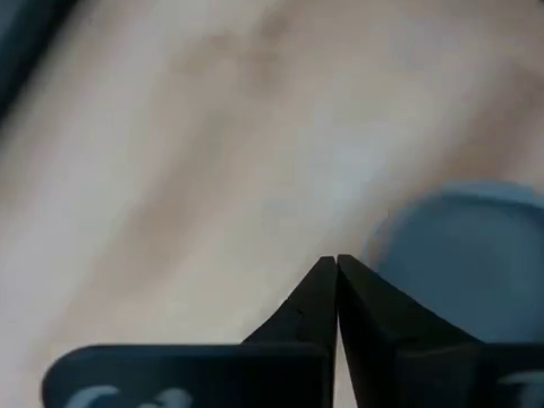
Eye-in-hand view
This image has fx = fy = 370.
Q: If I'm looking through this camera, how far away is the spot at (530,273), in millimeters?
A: 142 mm
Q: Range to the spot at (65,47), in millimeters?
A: 215 mm
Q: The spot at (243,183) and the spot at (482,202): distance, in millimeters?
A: 109 mm
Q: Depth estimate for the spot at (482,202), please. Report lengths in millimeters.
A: 149 mm
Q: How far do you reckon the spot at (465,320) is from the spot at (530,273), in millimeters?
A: 33 mm
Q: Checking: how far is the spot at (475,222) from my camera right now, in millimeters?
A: 149 mm
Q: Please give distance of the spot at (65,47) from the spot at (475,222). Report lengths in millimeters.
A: 234 mm
